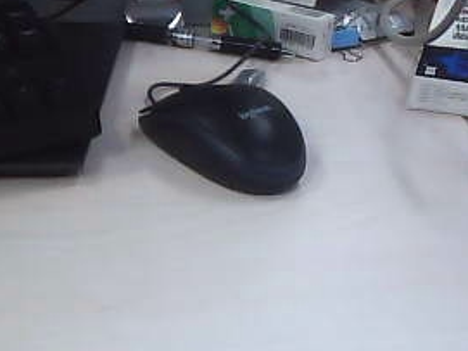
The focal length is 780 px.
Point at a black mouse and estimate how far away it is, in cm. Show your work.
Pixel: (228, 130)
Edges: (151, 139), (303, 139)
Span in pixels = 303 - 151 = 152 px
True span ≈ 8.6 cm
Depth = focal length × true span / span in pixels = 780 × 8.6 / 152 = 44.1 cm
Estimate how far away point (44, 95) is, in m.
0.408
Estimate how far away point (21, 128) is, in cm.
39.9
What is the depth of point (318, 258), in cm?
36.3
